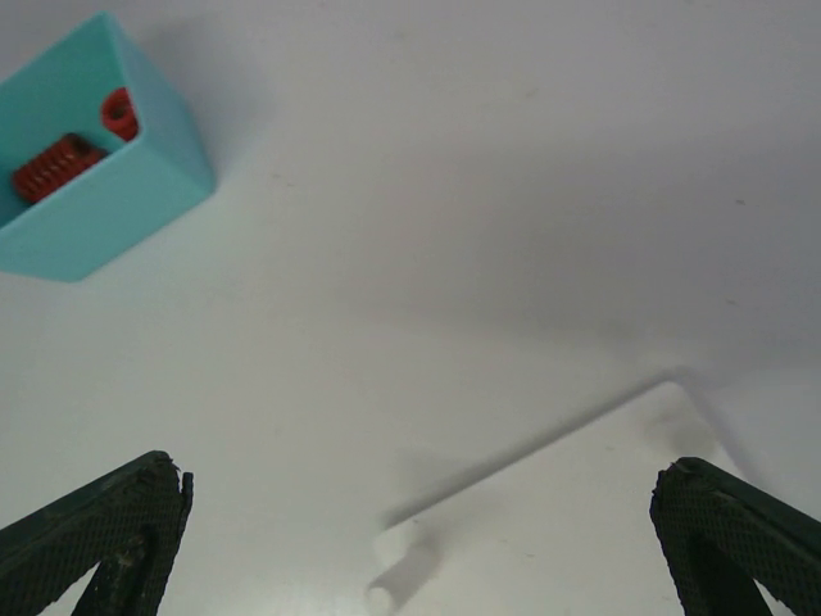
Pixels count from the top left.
Say the depth of the teal bin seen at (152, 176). Answer in a sentence.
The camera is separated from the teal bin by 0.288 meters.

If the end effector should aim straight at the teal bin, what in-plane move is needed? Answer in a sentence.
The in-plane displacement between the gripper axis and the teal bin amounts to 0.151 meters left and 0.014 meters up.

